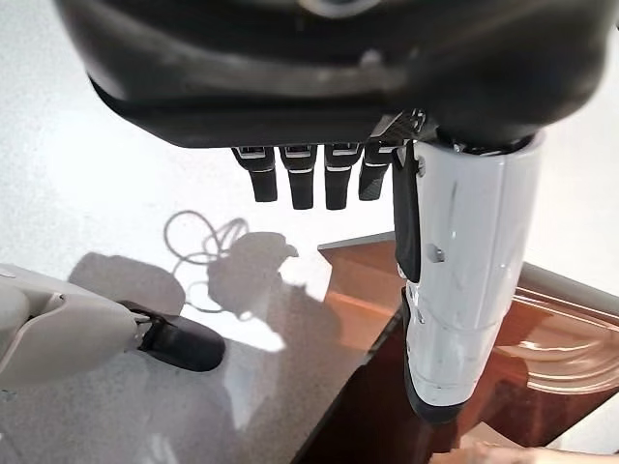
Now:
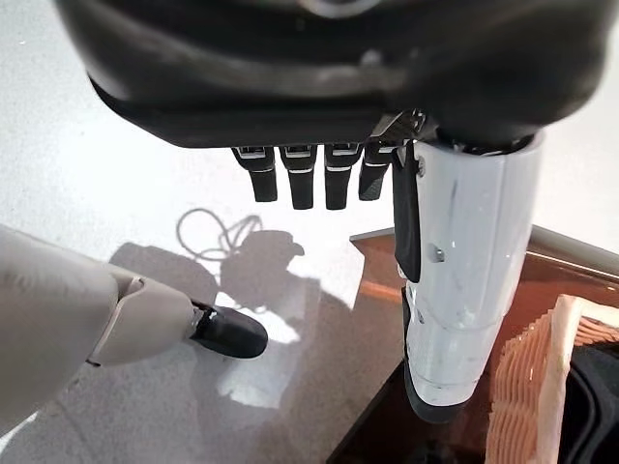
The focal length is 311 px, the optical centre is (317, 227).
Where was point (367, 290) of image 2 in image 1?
[332, 301]
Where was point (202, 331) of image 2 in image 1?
[151, 342]
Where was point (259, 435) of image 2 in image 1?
[211, 452]
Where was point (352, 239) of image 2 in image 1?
[320, 248]
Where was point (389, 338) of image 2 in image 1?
[353, 352]
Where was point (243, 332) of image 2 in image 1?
[196, 344]
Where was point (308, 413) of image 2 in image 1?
[264, 429]
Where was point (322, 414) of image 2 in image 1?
[279, 430]
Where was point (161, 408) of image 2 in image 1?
[105, 422]
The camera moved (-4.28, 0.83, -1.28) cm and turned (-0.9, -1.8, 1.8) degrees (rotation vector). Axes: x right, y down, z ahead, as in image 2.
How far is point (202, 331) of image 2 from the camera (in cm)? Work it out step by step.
Same point in image 1: (151, 342)
Lens distortion: small
Without the rotation = (151, 342) rotated by (0.9, 1.8, -1.8) degrees = (168, 340)
Disparity in x = 168 − 202 = -34 px
Pixels from centre = 168 − 317 = -149 px
Depth = (focal length × move right − pixels from centre × move ahead) / disparity = (311 × (-4.28) − (-149) × (-1.28)) / (-34) = (-1331.08 − 190.72) / (-34) = -1521.8 / (-34) = 44.8 cm
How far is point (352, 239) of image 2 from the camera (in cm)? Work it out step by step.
Same point in image 1: (320, 248)
Lens distortion: small
Without the rotation = (320, 248) rotated by (0.9, 1.8, -1.8) degrees = (330, 243)
Disparity in x = 330 − 352 = -22 px
Pixels from centre = 330 − 317 = 13 px
Depth = (focal length × move right − pixels from centre × move ahead) / disparity = (311 × (-4.28) − 13 × (-1.28)) / (-22) = (-1331.08 − (-16.64)) / (-22) = -1314.44 / (-22) = 59.7 cm
